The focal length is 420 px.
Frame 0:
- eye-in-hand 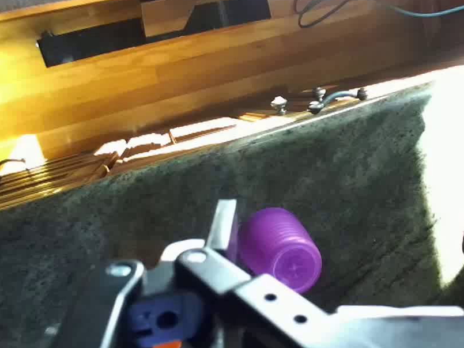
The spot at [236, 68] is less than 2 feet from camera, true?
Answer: No
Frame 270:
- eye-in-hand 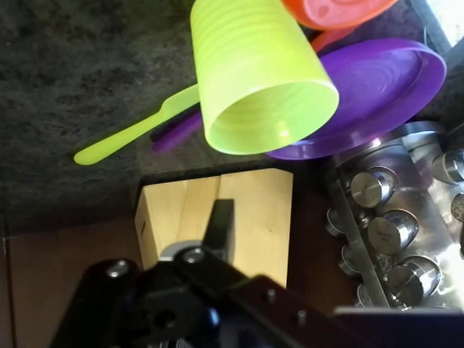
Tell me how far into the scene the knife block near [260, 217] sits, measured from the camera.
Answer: 1.6 feet
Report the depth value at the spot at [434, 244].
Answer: 1.5 feet
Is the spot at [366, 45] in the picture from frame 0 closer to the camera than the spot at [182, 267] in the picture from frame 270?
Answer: No
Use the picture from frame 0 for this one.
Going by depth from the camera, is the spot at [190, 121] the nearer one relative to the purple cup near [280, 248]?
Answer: No
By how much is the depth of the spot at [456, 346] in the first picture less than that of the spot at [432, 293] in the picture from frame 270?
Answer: 1.2 feet
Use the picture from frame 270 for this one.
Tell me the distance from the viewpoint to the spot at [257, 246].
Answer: 1.5 feet
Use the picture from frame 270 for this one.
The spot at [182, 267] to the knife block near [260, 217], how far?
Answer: 1.2 feet
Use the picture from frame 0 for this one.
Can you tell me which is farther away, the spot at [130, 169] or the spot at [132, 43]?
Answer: The spot at [132, 43]
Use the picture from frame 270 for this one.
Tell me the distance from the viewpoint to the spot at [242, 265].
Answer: 1.5 feet
